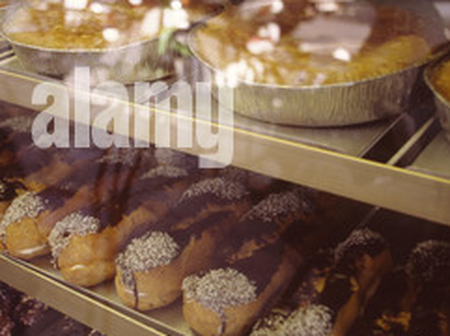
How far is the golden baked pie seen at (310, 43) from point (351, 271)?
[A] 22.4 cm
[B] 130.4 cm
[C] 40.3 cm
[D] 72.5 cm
A

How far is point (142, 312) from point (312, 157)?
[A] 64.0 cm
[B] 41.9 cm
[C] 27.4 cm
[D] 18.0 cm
C

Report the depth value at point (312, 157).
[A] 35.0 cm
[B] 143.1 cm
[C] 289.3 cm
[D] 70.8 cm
D

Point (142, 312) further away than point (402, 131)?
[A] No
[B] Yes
B

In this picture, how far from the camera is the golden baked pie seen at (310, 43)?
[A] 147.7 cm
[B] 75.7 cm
B

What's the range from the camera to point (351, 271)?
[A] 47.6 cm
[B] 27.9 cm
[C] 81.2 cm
C

